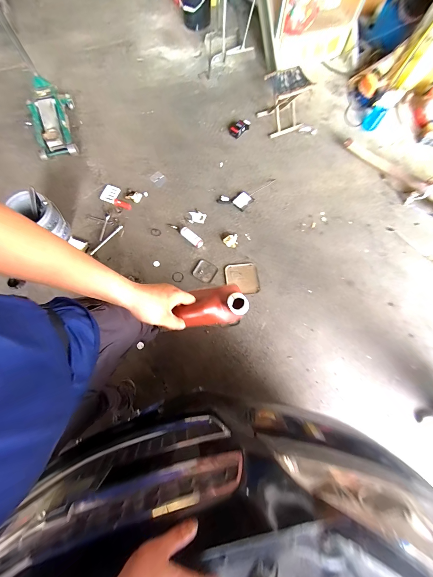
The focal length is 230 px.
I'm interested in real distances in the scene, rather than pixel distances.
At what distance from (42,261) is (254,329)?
4.010 feet

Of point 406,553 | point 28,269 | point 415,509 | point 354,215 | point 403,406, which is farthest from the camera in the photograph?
point 354,215

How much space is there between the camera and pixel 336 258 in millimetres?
1594

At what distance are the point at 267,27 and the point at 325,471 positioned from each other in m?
2.896

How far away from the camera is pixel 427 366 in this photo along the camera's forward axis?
1429 mm

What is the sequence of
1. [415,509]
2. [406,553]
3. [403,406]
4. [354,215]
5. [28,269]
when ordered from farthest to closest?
[354,215]
[403,406]
[415,509]
[406,553]
[28,269]

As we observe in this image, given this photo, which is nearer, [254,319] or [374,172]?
[254,319]

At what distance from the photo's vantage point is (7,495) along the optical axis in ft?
0.933

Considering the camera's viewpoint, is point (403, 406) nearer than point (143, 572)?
No

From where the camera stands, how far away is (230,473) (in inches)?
19.74

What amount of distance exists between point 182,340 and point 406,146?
239.5cm

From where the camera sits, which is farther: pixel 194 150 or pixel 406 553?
pixel 194 150

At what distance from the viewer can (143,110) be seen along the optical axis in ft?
6.302

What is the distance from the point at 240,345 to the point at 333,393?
59.6 centimetres

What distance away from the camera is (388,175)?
6.078 feet

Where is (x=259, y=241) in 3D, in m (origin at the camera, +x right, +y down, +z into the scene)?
(0.300, -0.330, 1.634)

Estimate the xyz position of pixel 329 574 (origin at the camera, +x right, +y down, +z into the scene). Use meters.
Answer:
(0.206, 0.523, 0.425)

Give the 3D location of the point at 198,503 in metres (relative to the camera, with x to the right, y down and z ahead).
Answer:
(-0.035, 0.418, 0.453)

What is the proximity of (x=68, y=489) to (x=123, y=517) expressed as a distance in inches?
6.73

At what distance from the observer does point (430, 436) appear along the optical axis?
129.2 cm

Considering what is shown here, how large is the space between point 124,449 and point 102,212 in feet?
4.983

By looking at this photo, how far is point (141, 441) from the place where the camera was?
68.4 centimetres

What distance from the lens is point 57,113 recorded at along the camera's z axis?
1693 millimetres
